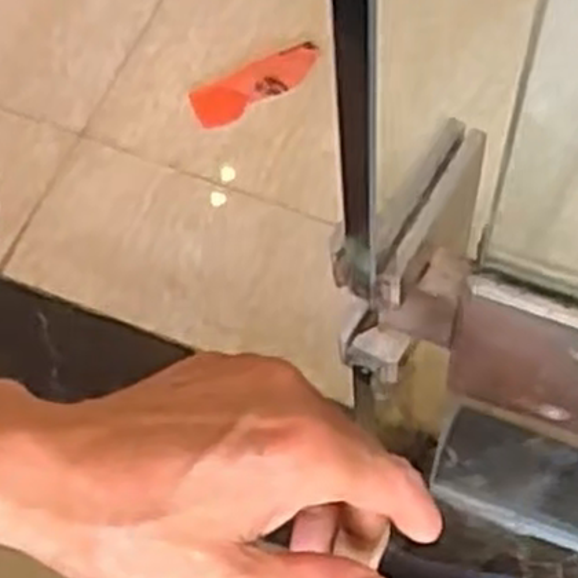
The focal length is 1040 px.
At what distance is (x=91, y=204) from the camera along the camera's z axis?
0.748 m

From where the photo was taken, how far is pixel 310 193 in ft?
2.425

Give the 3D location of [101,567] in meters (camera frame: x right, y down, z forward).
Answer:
(-0.054, 0.082, 0.317)

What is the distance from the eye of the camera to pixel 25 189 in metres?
0.769

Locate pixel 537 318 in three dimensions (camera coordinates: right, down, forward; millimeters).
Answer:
(65, 8, 268)

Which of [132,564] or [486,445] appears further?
[486,445]

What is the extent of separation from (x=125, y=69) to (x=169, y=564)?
0.526m

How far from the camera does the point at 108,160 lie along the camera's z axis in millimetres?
760

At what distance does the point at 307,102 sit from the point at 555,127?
0.181 m

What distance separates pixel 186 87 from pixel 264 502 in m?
0.509

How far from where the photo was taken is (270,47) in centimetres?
78.4

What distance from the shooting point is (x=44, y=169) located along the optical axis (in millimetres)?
769

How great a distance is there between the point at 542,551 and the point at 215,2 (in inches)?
19.37

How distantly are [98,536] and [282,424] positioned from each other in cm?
6.2

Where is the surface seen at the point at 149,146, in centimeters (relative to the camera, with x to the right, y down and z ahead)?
(-9.7, -10.1, 76.1)

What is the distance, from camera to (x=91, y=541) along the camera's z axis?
0.315 m

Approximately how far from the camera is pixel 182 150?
75.9 cm

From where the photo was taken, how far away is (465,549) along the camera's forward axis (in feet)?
1.696

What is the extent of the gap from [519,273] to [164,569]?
0.139m
